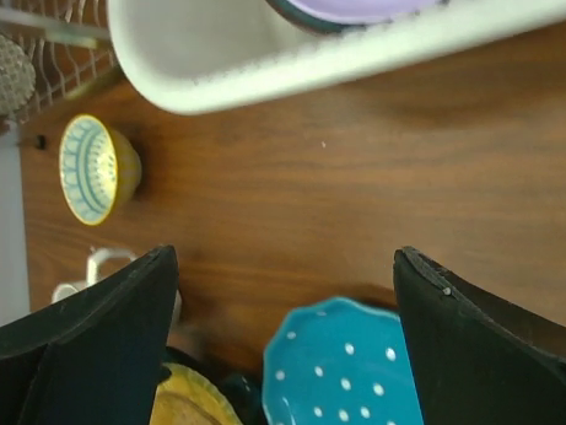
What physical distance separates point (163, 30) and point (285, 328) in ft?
0.827

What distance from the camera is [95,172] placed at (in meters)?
0.575

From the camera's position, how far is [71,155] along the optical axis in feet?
1.873

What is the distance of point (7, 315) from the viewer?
2.663 ft

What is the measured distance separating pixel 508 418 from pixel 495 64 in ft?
0.921

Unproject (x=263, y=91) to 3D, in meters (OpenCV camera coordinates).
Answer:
(-0.010, -0.059, 0.232)

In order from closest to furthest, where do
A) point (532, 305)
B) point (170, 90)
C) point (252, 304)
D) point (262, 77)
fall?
1. point (262, 77)
2. point (170, 90)
3. point (532, 305)
4. point (252, 304)

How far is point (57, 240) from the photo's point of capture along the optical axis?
28.49 inches

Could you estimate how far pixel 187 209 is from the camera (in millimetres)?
516

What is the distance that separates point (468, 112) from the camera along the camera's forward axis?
0.317 metres

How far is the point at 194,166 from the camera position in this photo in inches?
19.73

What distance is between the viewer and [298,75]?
217 mm

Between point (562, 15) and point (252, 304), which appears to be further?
point (252, 304)

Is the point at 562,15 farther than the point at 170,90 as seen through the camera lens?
No

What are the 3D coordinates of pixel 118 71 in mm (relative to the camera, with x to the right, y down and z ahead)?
(-186, -159, 540)

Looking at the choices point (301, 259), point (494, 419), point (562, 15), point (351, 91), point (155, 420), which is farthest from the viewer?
point (155, 420)

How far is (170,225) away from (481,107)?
1.154 ft

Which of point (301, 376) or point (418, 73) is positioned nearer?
point (418, 73)

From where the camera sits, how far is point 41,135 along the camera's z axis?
71.5cm

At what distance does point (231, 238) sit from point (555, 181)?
0.290 metres

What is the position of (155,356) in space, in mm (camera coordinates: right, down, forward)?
(-33, 37, 126)

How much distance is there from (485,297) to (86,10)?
0.563 meters

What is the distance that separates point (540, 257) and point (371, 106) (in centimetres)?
15.7
